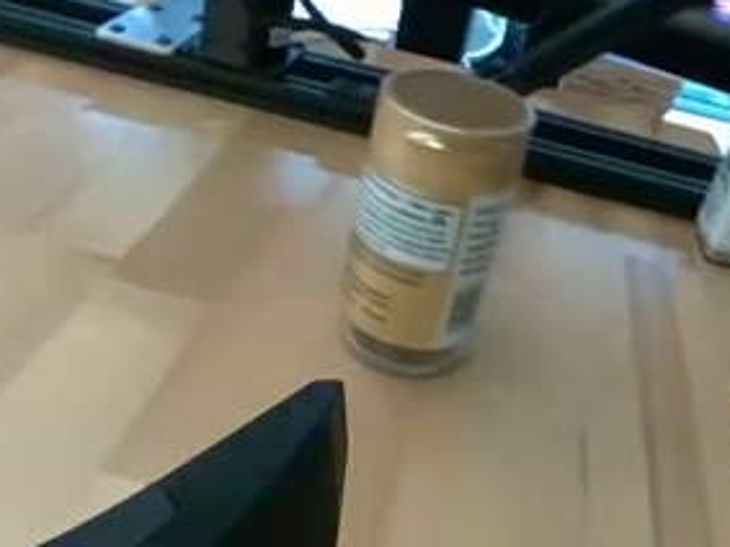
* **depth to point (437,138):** 28.1 cm
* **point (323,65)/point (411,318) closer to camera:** point (411,318)
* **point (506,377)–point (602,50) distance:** 22.5 cm
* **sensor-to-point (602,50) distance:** 47.4 cm
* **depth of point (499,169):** 29.0 cm
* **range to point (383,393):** 33.5 cm
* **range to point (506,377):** 35.5 cm
